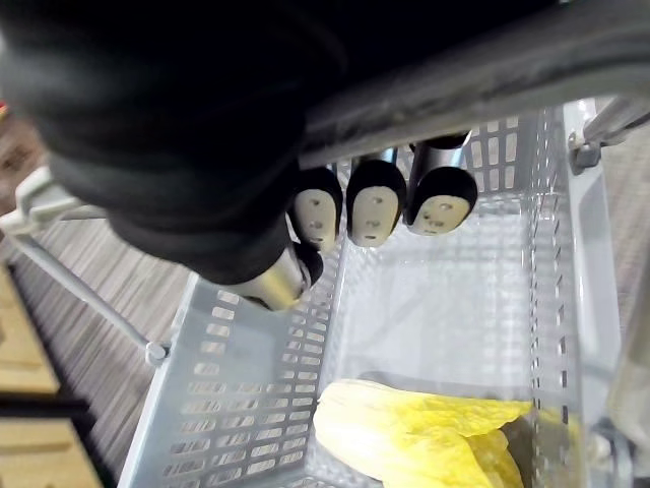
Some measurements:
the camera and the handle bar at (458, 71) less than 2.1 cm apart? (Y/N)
N.
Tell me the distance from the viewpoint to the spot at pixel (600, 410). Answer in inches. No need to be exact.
The spot at pixel (600, 410) sits 5 in from the camera.
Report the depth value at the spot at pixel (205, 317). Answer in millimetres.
From the viewpoint of this photo, the spot at pixel (205, 317) is 223 mm away.
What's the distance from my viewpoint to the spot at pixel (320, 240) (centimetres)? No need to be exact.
From where the picture was taken, the spot at pixel (320, 240) is about 10 cm away.
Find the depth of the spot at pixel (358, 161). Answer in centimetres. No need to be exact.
The range from the camera to the spot at pixel (358, 161) is 9 cm.
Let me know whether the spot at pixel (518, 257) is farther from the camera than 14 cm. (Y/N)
Y.
